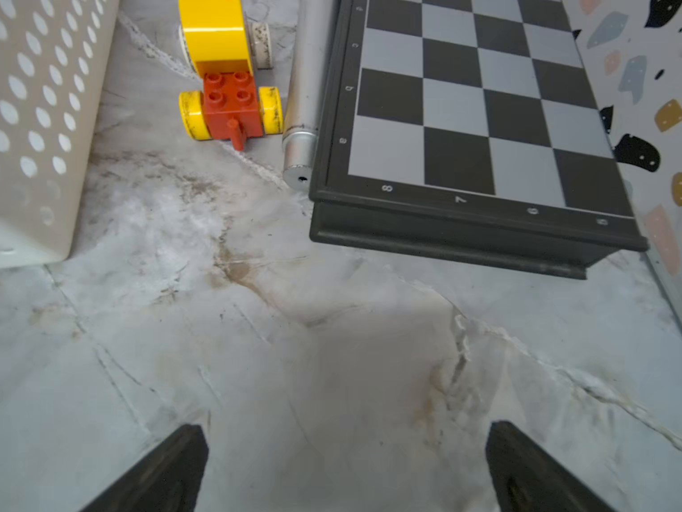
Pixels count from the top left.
Input: Does the chessboard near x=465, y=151 appear on the right-hand side relative to the gripper?
Output: yes
Input: Depth to the chessboard, please. (in cm)
Output: approx. 17.1 centimeters
Input: Relative to the hand, does the white perforated plastic basket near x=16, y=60 fall on the left or right?
Output: left
Input: How far is the white perforated plastic basket from the tool's pointing line, up or down, in the wrist camera image in cm?
Output: up 10.6 centimeters
Input: By how much should the gripper move forward to bring its tips level with the white perforated plastic basket in cm?
Output: approx. 10.2 centimeters
